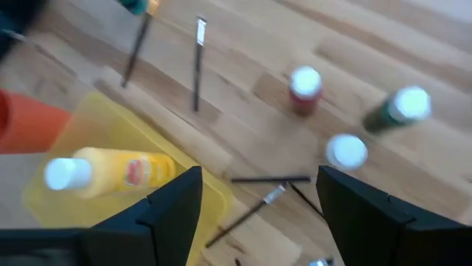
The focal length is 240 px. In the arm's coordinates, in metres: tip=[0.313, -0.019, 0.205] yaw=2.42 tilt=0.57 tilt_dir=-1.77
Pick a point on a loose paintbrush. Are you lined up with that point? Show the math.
Loose paintbrush: at (269, 178)
Going straight down, the gripper lands at: (299, 168)
Gap right in the image ≈ -0.041 m
Gap up in the image ≈ -0.014 m
Image right, in the arm's axes = (cos(yaw), sin(yaw)) = (cos(2.42), sin(2.42)) = (-0.751, 0.661)
Image up, in the arm's axes = (-sin(yaw), cos(yaw)) = (-0.661, -0.751)
Move = gap right × image right + gap up × image up = -0.041 × (-0.751, 0.661) + (-0.014) × (-0.661, -0.751) = (0.040, -0.017) m
Goal = tip + move = (0.313, -0.019) + (0.040, -0.017) = (0.353, -0.036) m
Length of the move = √(0.040² + (-0.017)²) = 0.043 m
Lined up (within 0.02 m)? 0.043 ≥ 0.02, so no
